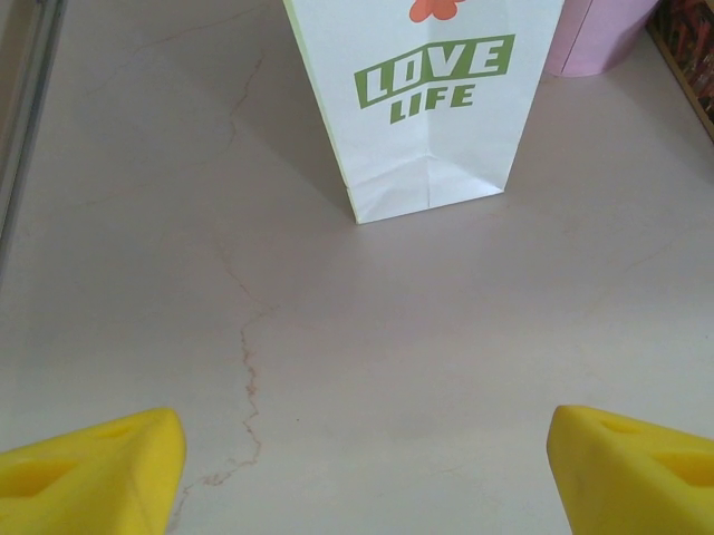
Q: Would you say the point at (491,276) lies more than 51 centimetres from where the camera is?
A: No.
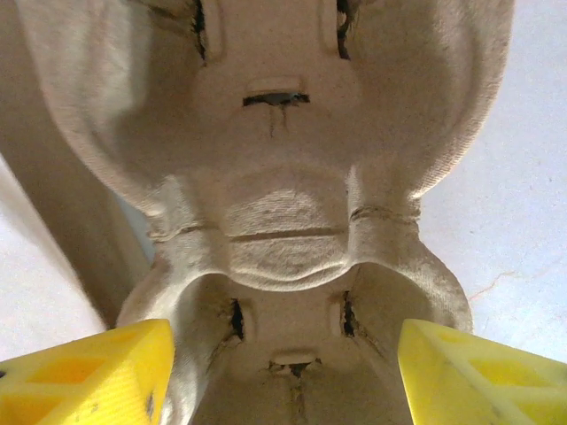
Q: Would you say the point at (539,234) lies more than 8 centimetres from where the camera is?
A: Yes.
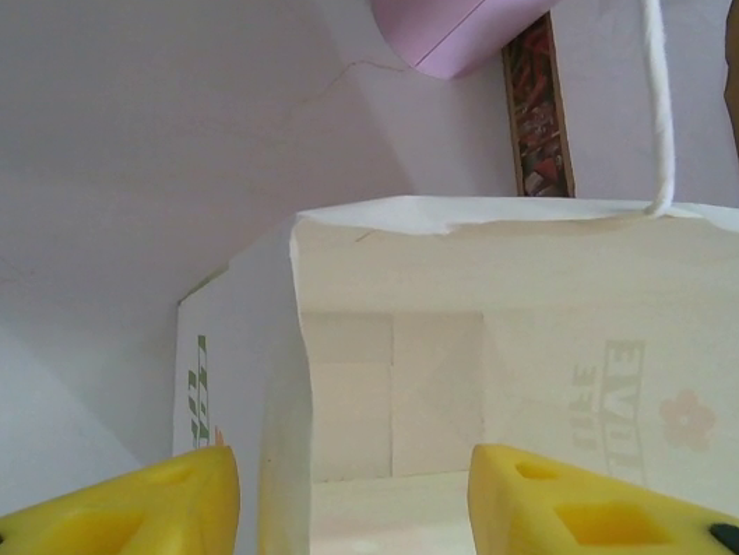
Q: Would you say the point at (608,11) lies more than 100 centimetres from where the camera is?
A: No.
